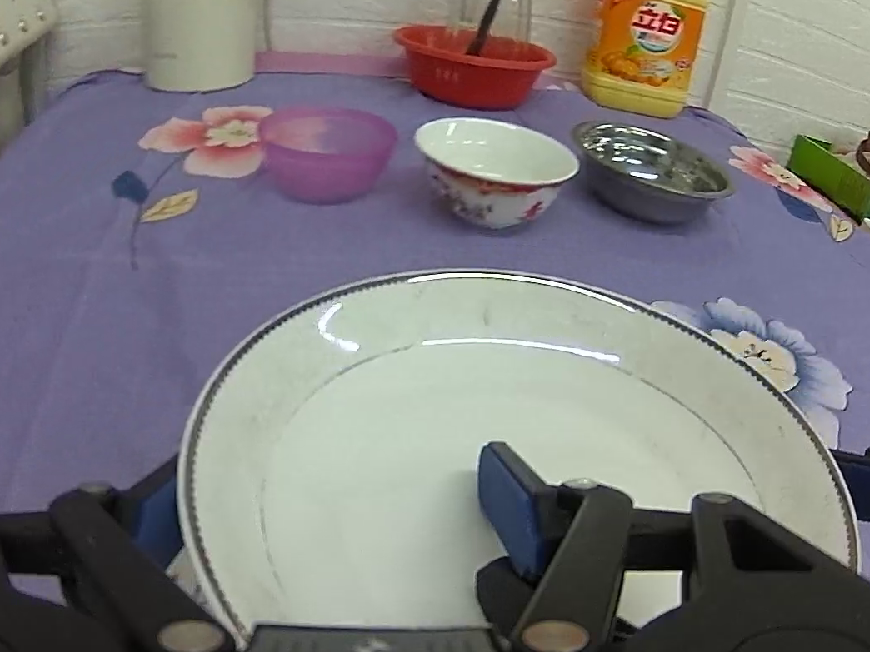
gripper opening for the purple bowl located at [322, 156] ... 86 millimeters.
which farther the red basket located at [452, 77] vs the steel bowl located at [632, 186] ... The red basket.
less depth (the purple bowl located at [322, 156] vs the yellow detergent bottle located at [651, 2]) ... The purple bowl.
